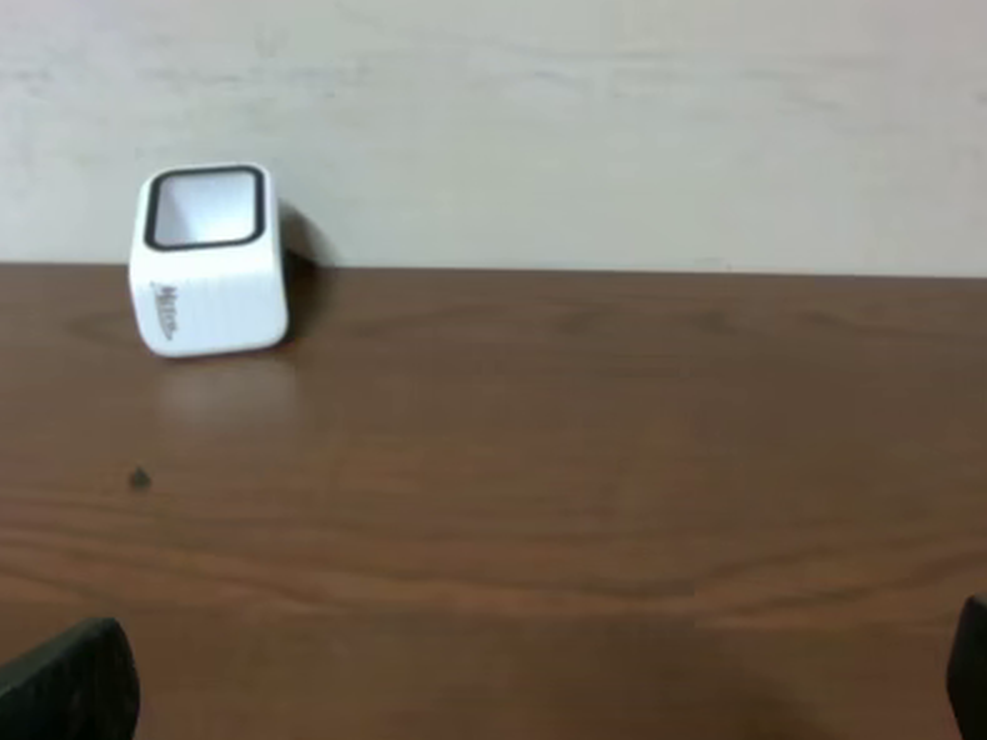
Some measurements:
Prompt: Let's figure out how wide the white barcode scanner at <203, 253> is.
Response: 3.4 in.

